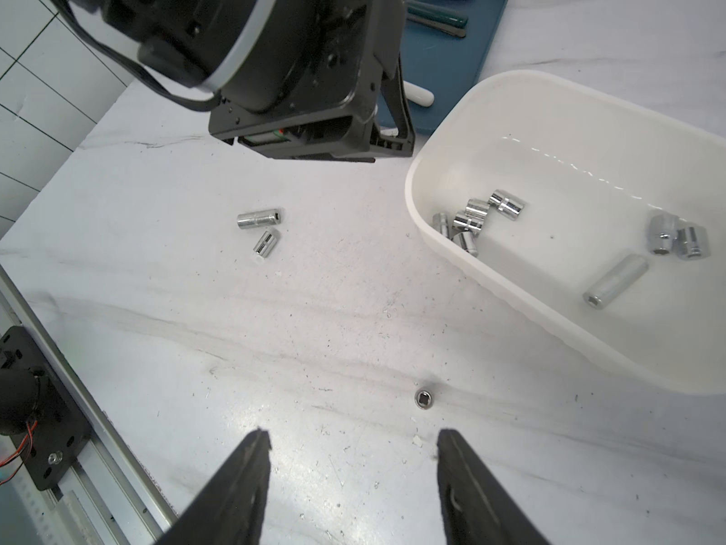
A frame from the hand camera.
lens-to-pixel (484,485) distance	7.1 cm
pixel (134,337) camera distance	34.8 cm
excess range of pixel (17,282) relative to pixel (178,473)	12.6 cm
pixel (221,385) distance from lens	30.8 cm
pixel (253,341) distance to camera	31.6 cm
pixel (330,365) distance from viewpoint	29.2 cm
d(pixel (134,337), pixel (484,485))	40.6 cm
